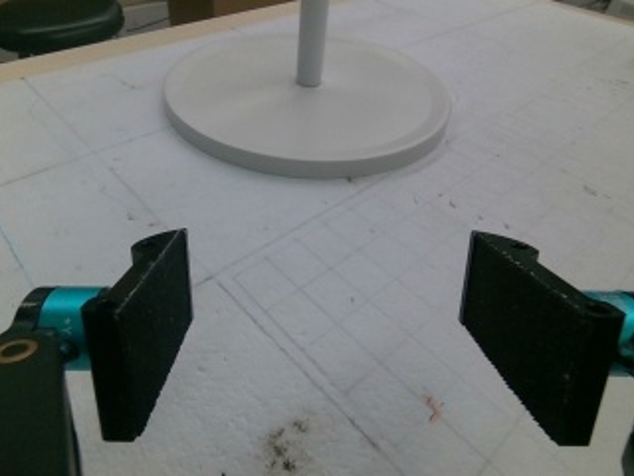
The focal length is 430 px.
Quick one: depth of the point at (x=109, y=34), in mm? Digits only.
995
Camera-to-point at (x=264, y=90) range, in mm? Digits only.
303
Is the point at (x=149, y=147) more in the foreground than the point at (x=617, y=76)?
yes
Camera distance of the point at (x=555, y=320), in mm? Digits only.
79
